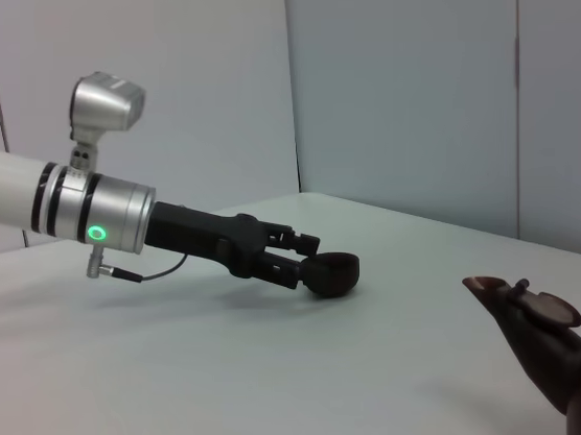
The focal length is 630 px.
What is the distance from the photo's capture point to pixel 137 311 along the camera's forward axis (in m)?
0.54

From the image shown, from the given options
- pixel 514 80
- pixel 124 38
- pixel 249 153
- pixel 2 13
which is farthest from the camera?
pixel 249 153

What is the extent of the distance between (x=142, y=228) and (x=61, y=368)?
115 millimetres

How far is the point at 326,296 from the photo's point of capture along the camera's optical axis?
542 millimetres

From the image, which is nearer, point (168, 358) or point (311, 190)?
point (168, 358)

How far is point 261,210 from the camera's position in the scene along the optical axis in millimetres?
886

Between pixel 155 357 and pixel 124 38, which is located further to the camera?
pixel 124 38

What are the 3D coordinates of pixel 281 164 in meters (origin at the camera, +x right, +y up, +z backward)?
(-0.013, 0.081, -0.959)

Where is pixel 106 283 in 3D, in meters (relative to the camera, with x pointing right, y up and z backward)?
(-0.182, -0.065, -0.627)

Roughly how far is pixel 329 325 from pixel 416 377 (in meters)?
0.10

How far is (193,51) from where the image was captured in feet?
2.81

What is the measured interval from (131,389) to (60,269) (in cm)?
31.5

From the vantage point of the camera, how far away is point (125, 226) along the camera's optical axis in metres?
0.48

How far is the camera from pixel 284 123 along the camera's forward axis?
95.1cm

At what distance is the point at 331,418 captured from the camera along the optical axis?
14.02 inches

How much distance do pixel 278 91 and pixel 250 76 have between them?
5.1 centimetres

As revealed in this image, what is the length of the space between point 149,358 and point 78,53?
469 mm

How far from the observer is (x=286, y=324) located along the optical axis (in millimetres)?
490

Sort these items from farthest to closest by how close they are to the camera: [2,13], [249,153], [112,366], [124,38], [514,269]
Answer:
[249,153]
[124,38]
[2,13]
[514,269]
[112,366]

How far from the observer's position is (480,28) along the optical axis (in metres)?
0.66

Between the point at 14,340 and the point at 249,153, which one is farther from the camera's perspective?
the point at 249,153

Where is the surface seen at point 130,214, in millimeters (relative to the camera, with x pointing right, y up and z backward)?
(-122, 2, -481)

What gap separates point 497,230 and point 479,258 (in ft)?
0.34
